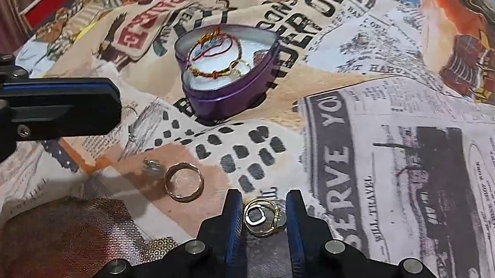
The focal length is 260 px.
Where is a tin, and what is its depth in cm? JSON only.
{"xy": [226, 77], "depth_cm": 20.9}
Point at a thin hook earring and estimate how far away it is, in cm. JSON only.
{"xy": [131, 130], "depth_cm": 20.1}
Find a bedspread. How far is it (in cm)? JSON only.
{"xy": [413, 172], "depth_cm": 14.7}
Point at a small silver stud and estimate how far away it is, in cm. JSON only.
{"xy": [152, 167], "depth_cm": 14.3}
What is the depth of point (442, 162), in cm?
15.4
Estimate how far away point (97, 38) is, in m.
0.30
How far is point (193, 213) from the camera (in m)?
0.12
